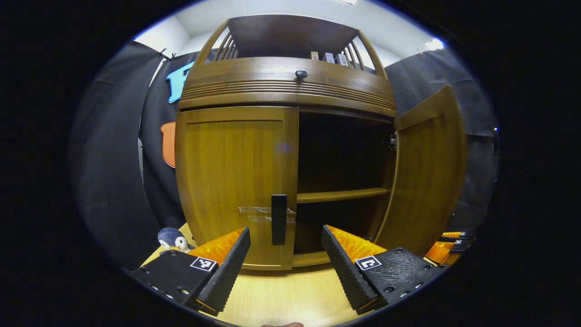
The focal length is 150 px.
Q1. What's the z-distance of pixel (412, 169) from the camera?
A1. about 0.257 metres

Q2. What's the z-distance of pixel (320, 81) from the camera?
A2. about 0.275 metres

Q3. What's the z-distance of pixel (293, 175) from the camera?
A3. about 0.304 metres

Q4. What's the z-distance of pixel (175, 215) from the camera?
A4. about 0.684 metres

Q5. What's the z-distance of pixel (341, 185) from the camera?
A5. about 0.402 metres

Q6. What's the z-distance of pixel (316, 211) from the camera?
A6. about 0.696 metres

